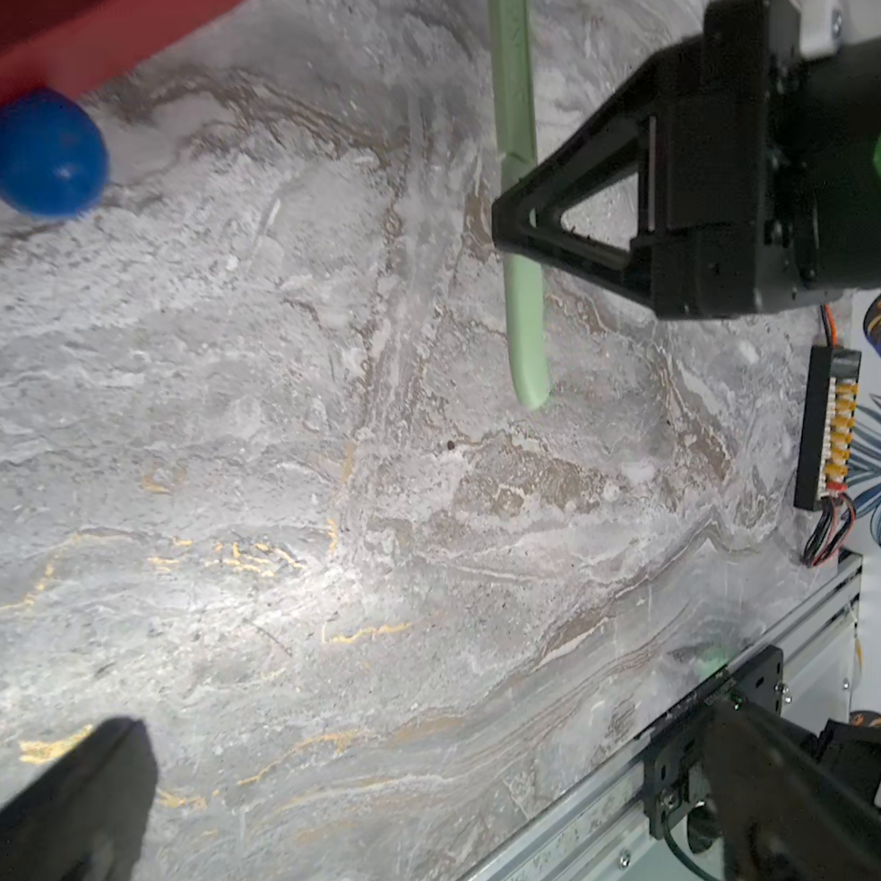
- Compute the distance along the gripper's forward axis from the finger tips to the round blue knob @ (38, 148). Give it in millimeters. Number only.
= 96
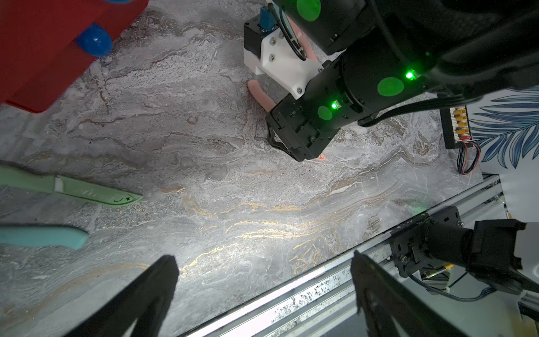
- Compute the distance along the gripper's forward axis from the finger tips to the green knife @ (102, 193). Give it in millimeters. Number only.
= 116
